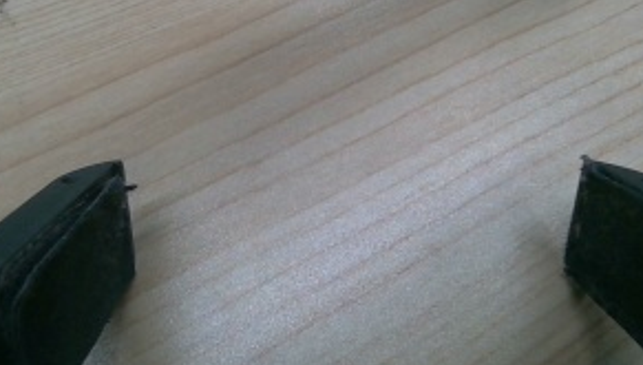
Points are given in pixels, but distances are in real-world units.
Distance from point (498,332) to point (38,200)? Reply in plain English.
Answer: Measured in 3D, the distance from point (38,200) to point (498,332) is 8.3 centimeters.
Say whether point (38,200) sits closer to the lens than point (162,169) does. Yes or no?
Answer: Yes
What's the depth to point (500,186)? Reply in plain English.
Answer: Point (500,186) lies at roughly 10.7 centimeters from the camera.
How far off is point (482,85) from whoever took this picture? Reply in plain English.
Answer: Looking through the camera, point (482,85) is about 11.8 centimeters away.
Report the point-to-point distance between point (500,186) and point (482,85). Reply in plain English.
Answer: The direct distance between point (500,186) and point (482,85) works out to 2.7 centimeters.
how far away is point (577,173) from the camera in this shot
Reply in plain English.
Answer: The camera's distance to point (577,173) comes out to 10.9 centimeters.
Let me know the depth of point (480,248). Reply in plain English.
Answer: From the lens, point (480,248) is about 10.1 centimeters away.
